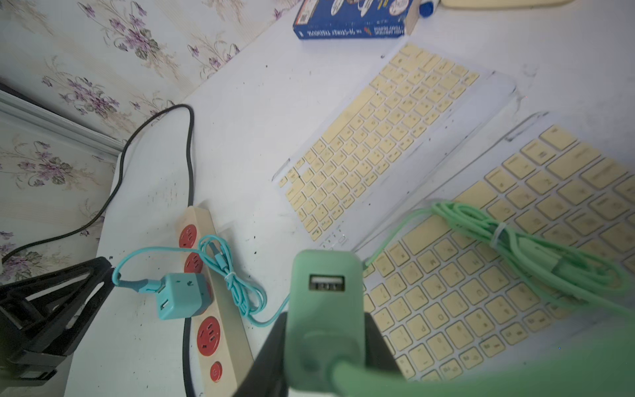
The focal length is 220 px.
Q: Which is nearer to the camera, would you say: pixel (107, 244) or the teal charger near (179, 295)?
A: teal charger near (179, 295)
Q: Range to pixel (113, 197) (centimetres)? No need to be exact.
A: 60
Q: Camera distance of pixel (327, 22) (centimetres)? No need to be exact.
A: 33
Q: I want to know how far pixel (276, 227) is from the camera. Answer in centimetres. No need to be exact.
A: 29
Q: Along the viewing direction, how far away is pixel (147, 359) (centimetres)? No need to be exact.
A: 34
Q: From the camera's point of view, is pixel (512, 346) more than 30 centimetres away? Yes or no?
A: no
